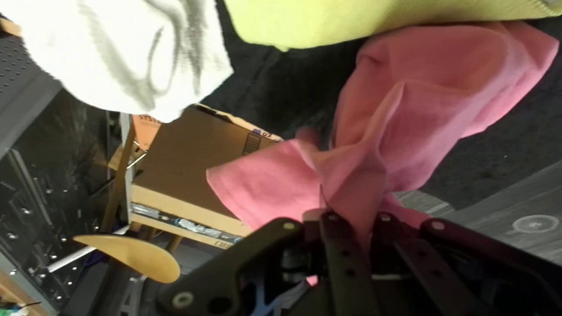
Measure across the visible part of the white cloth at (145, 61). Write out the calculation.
True size: about 17.3 cm
Opposite edges: (34, 61), (228, 61)
Size in pixels = 228 - 34 = 194 px
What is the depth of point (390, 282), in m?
0.09
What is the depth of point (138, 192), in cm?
69.1
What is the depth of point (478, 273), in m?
0.11
